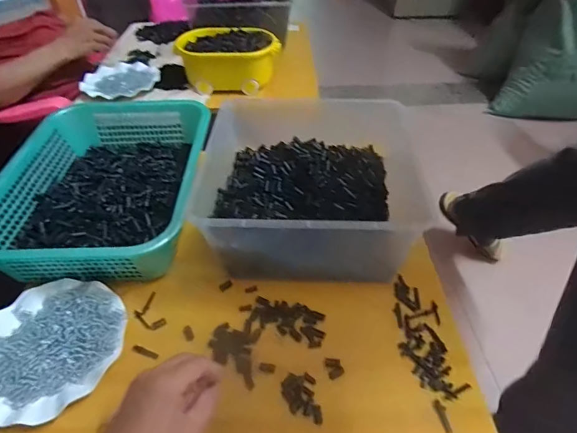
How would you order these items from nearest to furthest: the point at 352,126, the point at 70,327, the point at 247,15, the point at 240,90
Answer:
1. the point at 70,327
2. the point at 352,126
3. the point at 240,90
4. the point at 247,15

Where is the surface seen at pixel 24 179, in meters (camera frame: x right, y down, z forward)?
(-0.417, -0.059, 0.622)

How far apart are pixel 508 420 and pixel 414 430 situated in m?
0.461

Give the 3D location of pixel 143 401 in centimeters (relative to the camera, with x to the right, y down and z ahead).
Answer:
(-13.4, 17.1, 36.3)

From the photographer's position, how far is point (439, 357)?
479mm

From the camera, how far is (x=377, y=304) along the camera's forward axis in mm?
532

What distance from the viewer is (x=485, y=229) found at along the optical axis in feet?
3.315

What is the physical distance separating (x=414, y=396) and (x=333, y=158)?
38.2 centimetres

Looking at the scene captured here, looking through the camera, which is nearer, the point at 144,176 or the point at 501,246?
the point at 144,176

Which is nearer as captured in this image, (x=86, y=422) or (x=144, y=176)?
(x=86, y=422)

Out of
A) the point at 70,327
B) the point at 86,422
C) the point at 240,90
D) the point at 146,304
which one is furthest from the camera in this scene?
the point at 240,90

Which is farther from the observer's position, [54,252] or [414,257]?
[414,257]

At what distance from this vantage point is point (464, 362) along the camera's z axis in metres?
0.473

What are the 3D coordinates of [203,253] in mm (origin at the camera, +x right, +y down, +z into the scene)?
(-128, 56, 593)

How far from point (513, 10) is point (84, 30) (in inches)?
74.18

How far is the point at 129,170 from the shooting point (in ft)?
2.224

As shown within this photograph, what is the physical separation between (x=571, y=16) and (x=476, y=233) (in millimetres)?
1139

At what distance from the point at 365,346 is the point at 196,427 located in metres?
0.223

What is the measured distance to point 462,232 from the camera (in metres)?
1.099

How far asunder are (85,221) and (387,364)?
470 millimetres

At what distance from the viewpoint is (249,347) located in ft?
1.615

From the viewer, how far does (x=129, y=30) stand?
4.178 ft

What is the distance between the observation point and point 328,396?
1.493ft
